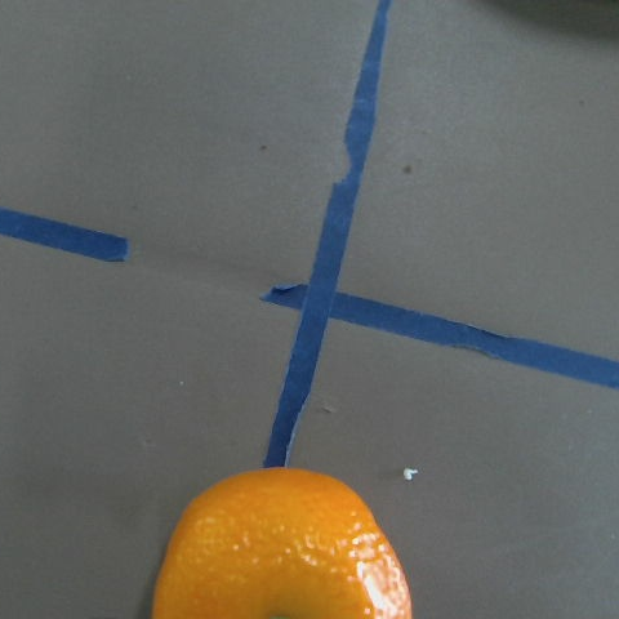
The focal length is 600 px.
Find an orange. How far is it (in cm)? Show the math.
Location: (276, 542)
Endpoints: (169, 543), (388, 543)
Size in pixels = 388 - 169 = 219 px
True size: about 6.1 cm
Distance = focal length * true size / size in pixels = 600 * 6.1 / 219 = 16.7 cm
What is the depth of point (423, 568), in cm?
20.4
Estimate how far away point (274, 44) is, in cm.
23.5
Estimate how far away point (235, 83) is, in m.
0.232
